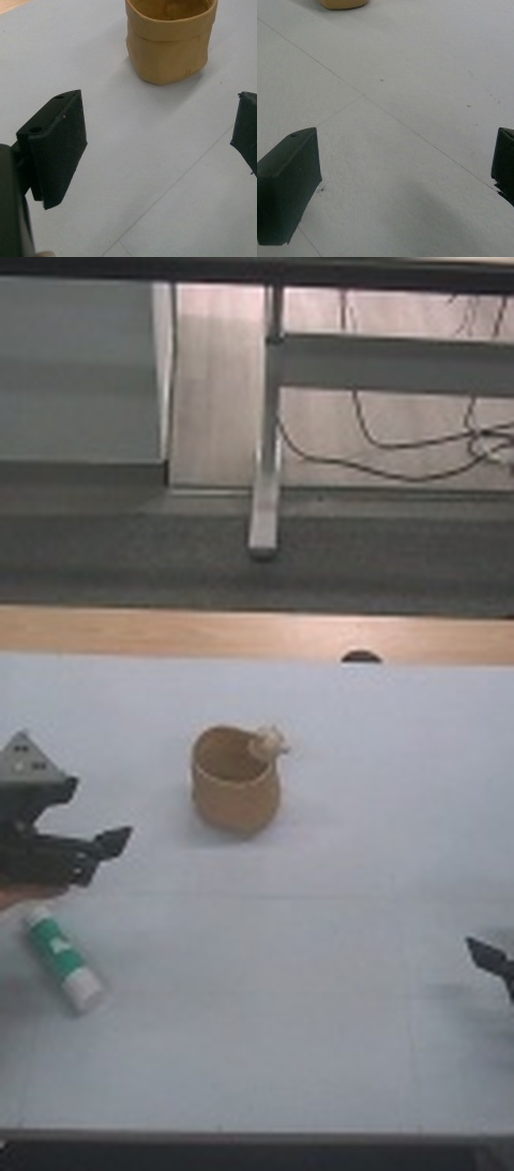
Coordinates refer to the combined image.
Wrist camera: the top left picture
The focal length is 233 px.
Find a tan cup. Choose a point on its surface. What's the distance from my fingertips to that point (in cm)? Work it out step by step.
Where the fingertips would meet: at (154, 118), depth ≈ 10.8 cm
Tan cup: at (169, 36), depth ≈ 18.8 cm
Forward = object depth - fingertip depth = 18.8 - 10.8 = 8.0 cm
Right of the fingertips ≈ 1.6 cm
Down from the fingertips ≈ -7.0 cm
Distance = √(forward² + right² + down²) = √(8.0² + 1.6² + (-7.0)²) = 10.7 cm
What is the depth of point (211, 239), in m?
0.17
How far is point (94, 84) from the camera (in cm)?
24.3
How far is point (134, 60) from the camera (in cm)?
23.2
